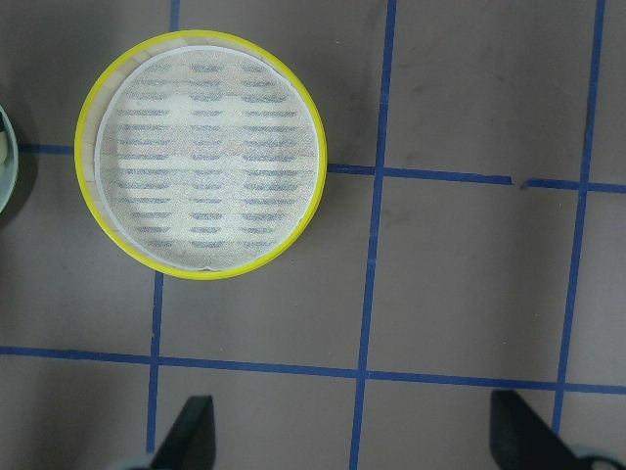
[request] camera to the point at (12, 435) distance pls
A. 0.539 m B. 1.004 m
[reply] A
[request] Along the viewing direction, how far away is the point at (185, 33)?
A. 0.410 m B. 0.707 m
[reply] A
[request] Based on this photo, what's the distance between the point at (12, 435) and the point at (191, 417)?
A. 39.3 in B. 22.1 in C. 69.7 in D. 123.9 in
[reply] B
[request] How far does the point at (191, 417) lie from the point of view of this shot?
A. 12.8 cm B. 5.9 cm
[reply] A
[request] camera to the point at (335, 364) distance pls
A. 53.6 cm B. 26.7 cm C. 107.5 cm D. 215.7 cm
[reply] A
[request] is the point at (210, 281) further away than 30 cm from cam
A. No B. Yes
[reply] B
